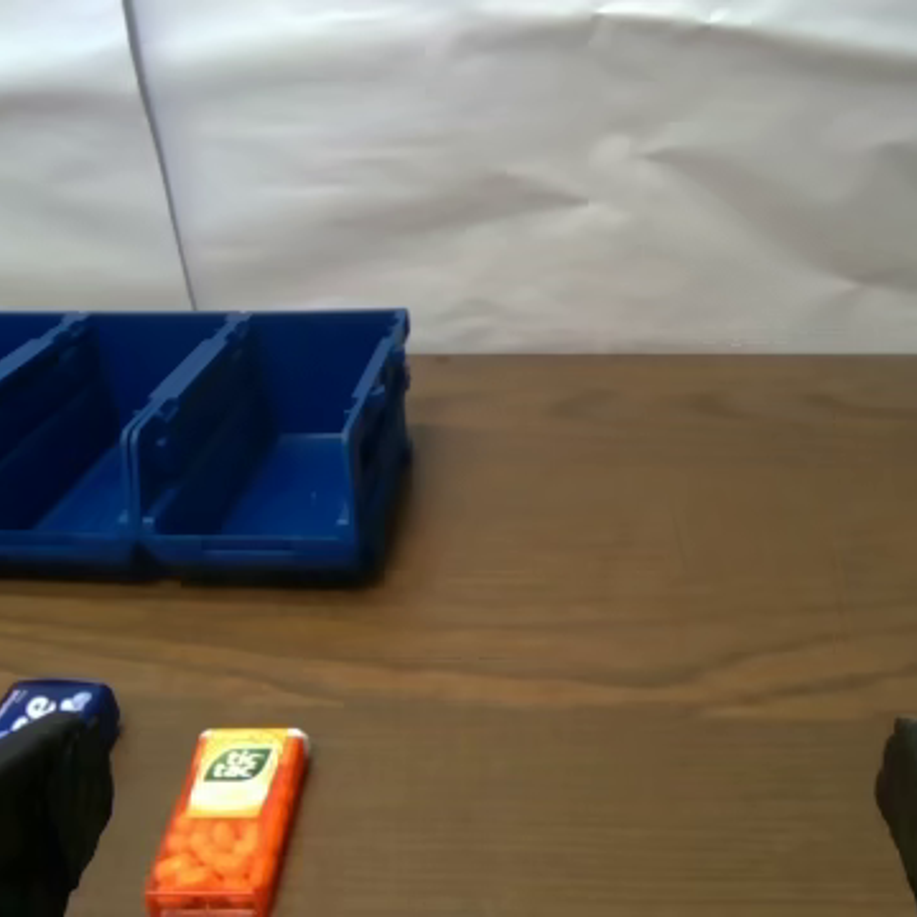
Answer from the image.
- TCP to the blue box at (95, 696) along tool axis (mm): 150
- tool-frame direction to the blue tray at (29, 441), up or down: down
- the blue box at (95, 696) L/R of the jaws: left
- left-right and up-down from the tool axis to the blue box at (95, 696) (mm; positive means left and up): 151, -143
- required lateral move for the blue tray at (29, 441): left
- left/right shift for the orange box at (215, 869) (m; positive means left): 0.09
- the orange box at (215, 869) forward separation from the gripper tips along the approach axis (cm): 9
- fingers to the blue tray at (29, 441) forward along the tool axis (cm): 30
